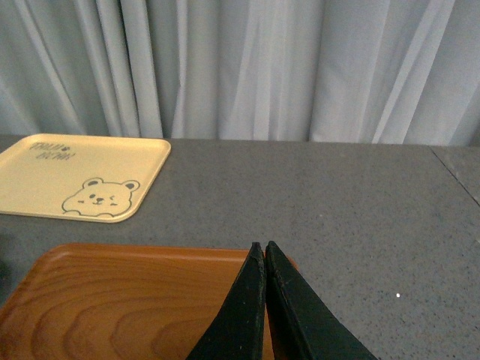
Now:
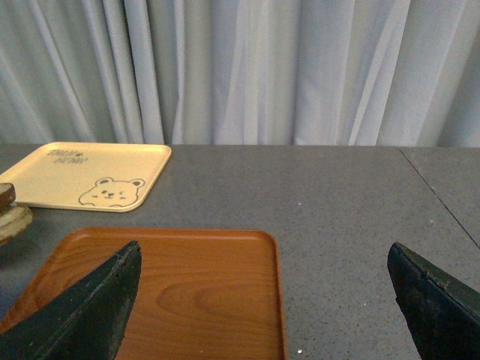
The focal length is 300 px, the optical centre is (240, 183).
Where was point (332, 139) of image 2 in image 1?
[354, 135]
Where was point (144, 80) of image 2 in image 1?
[139, 64]
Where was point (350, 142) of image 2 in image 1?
[374, 140]
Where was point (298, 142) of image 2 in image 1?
[314, 139]
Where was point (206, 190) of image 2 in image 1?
[211, 195]
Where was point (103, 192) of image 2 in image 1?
[91, 196]
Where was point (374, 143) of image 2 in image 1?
[402, 141]
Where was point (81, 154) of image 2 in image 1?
[68, 149]
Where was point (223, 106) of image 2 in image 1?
[231, 97]
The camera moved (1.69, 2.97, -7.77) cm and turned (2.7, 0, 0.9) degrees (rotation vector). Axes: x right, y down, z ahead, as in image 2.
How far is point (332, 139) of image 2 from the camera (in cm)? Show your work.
Match in image 1: (354, 135)
Lens distortion: small
Corrected for the turn = (354, 135) rotated by (-2.7, 0, -0.9) degrees = (353, 148)
Shift in x = 353 - 332 = 21 px
Pixels from centre = 353 - 240 = 113 px
Depth = (focal length * move right - pixels from centre * move ahead) / shift = (300 * 1.69 - 113 * (-7.77)) / 21 = (507 - (-878.01)) / 21 = 1385.01 / 21 = 66.0 cm
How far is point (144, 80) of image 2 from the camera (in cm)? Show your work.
Match in image 1: (139, 64)
Lens distortion: small
Corrected for the turn = (139, 64) rotated by (-2.7, 0, -0.9) degrees = (139, 82)
Shift in x = 139 - 144 = -5 px, too small to triangulate
Depth by eye ≈ 61.0 cm
